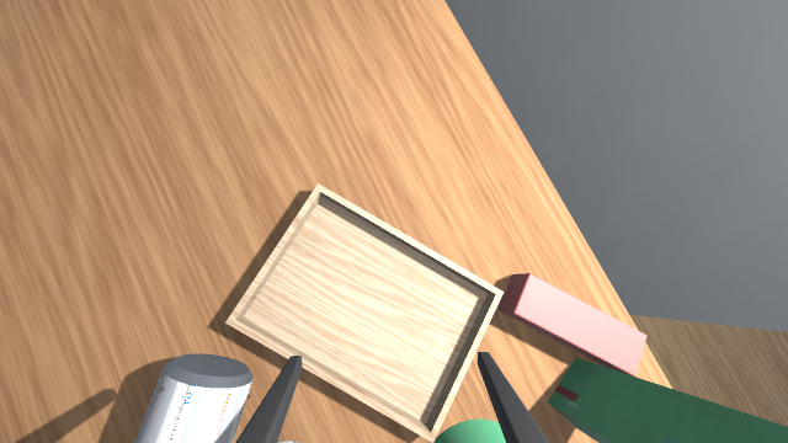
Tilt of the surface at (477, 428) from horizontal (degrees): 90
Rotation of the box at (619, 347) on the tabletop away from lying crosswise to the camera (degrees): 27
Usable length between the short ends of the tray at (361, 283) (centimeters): 16
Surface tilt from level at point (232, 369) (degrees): 90
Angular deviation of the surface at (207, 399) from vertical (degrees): 66
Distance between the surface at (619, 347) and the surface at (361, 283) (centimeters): 20
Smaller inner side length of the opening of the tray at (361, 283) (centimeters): 11
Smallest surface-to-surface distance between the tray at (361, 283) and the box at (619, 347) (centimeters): 1
